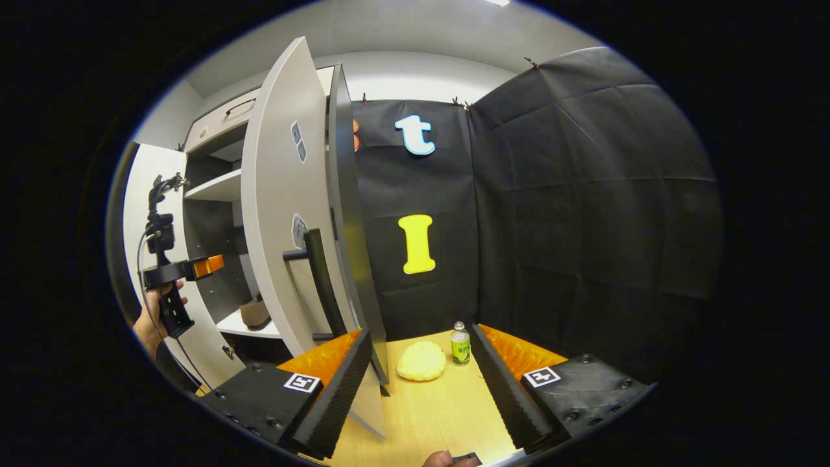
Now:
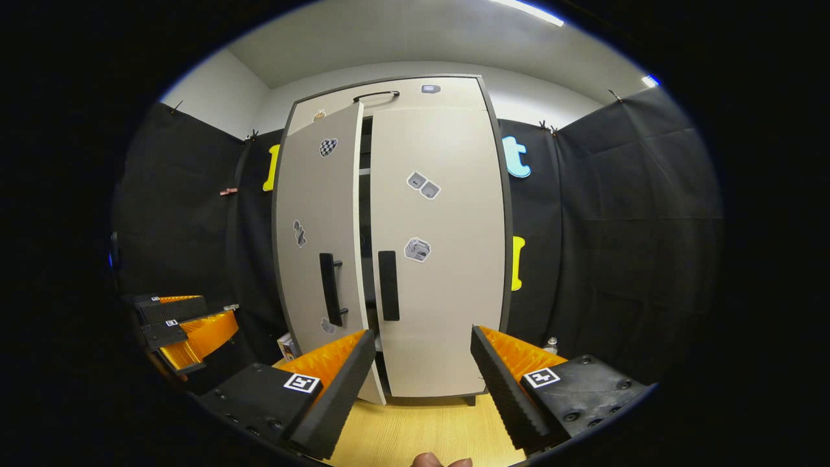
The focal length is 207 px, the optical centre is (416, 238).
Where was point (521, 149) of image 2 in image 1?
[425, 126]
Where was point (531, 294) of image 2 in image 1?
[449, 273]
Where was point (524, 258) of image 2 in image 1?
[433, 236]
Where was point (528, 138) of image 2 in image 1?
[435, 115]
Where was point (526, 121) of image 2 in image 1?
[437, 99]
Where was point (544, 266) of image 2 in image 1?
[459, 243]
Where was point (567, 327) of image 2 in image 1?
[498, 306]
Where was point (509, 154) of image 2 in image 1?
[410, 133]
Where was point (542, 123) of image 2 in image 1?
[454, 100]
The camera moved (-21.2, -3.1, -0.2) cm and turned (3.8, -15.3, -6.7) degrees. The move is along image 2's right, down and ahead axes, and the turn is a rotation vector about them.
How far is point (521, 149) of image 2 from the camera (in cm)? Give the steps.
In image 1: (425, 126)
Lens distortion: too large to triangulate
Depth ≈ 98.4 cm
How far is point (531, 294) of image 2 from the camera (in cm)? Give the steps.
In image 1: (449, 273)
Lens distortion: too large to triangulate
Depth ≈ 98.7 cm
